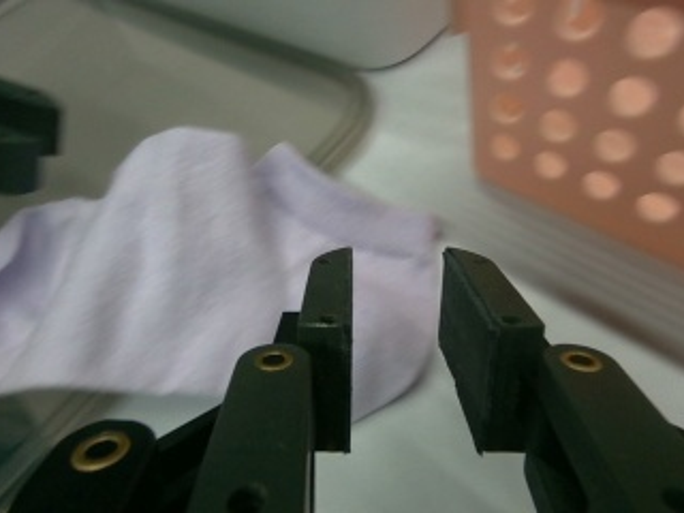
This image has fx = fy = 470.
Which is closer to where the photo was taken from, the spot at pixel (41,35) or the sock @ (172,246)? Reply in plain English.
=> Of the spot at pixel (41,35) and the sock @ (172,246), the shallower in depth is the sock @ (172,246).
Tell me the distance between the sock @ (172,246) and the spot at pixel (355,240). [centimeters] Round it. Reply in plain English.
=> Straight-line distance, the sock @ (172,246) to the spot at pixel (355,240): 6 centimetres.
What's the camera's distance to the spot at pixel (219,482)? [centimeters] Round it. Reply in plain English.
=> The distance between the lens and the spot at pixel (219,482) is 5 centimetres.
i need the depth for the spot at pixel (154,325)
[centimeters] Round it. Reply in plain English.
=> From where the picture was taken, the spot at pixel (154,325) is about 14 centimetres away.
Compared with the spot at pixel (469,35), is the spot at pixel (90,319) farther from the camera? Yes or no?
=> yes
